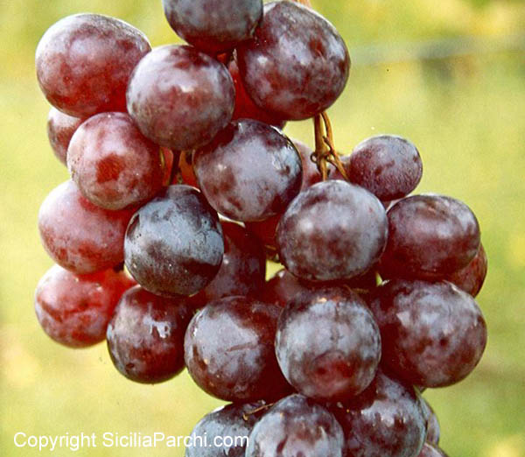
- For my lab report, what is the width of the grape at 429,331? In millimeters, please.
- About 20 mm
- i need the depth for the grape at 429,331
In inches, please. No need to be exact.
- About 8 in
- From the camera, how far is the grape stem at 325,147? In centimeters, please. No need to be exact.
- About 20 cm
